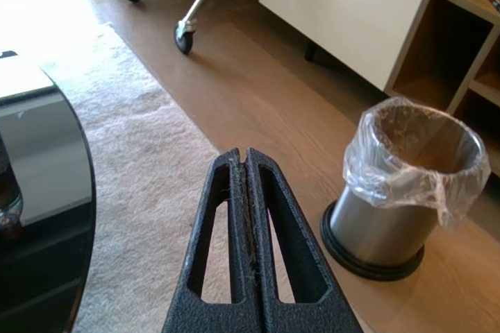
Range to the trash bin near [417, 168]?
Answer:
0.75 m.
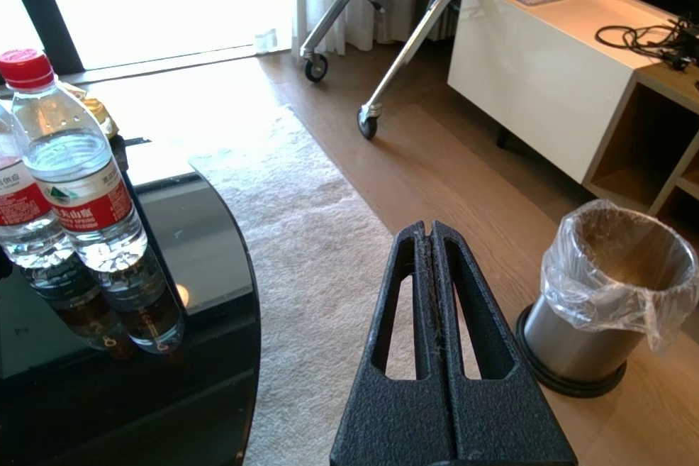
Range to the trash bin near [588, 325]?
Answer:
0.65 m.
